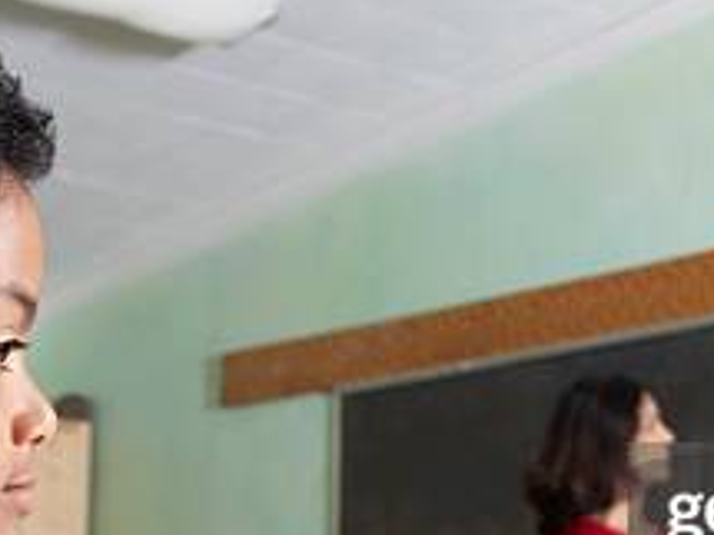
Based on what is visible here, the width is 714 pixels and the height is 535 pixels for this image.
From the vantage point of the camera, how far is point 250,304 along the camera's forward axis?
5.20 meters

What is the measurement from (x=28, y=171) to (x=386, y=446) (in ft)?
13.2

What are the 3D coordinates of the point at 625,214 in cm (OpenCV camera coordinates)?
(57, -11, 431)

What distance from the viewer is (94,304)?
5.68 meters

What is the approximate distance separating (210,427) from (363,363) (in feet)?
2.12

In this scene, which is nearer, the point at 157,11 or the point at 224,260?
the point at 157,11

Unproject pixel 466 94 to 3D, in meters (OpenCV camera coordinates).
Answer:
(0.25, -0.39, 4.62)

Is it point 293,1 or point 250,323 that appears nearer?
point 293,1

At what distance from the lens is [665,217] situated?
421 cm

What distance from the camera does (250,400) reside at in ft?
16.9

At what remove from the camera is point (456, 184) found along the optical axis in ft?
15.4

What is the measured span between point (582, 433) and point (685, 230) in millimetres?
1225

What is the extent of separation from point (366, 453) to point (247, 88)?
3.00 feet

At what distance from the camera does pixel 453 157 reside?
4714 mm

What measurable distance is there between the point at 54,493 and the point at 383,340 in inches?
49.2

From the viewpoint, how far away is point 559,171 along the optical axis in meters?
4.47

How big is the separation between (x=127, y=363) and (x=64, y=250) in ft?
1.18

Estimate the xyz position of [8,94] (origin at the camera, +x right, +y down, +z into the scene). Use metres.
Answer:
(-0.12, -0.06, 0.73)

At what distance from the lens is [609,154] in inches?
172

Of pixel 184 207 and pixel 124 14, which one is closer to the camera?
pixel 124 14

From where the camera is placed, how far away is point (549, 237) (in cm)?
448
